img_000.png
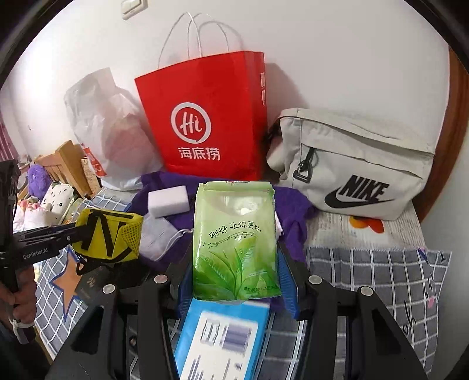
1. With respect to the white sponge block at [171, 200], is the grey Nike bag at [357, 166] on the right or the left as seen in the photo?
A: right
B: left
A
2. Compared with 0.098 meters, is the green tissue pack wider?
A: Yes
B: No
B
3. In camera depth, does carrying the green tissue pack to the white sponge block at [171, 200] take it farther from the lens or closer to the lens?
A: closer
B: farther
B
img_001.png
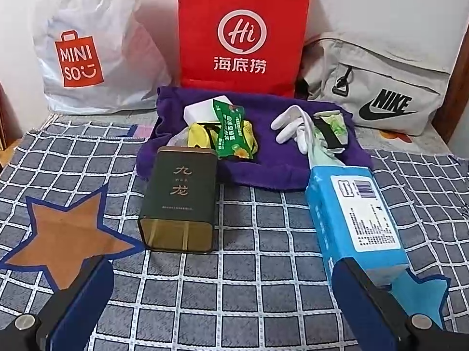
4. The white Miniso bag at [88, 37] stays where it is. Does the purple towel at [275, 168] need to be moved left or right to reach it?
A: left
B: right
A
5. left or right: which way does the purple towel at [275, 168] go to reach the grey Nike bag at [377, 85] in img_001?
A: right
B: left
A
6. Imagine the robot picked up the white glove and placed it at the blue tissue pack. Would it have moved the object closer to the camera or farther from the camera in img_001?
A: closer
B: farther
A
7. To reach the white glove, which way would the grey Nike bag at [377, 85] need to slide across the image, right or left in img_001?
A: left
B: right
A
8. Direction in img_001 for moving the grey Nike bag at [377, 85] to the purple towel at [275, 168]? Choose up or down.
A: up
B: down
B
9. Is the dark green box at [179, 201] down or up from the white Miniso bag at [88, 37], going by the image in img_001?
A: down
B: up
A
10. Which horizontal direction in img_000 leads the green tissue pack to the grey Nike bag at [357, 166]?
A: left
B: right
B
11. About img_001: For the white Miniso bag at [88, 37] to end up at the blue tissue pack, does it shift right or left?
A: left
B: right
B
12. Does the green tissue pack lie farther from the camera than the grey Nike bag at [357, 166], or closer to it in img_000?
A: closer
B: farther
A
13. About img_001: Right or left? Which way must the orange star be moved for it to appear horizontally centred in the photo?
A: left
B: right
B
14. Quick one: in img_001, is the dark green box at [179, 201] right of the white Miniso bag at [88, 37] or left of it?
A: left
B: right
B
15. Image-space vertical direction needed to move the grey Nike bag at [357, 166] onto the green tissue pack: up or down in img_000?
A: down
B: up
A
